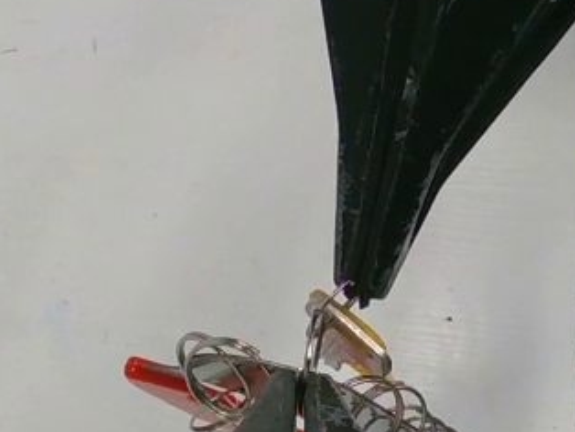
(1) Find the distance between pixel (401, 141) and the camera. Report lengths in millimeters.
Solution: 130 millimeters
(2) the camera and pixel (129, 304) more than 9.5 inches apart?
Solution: Yep
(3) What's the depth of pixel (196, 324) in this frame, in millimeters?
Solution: 417 millimeters
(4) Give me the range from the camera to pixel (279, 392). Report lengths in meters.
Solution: 0.128 meters
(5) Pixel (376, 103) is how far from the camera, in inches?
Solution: 5.1 inches
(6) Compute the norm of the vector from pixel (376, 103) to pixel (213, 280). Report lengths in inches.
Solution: 12.3 inches
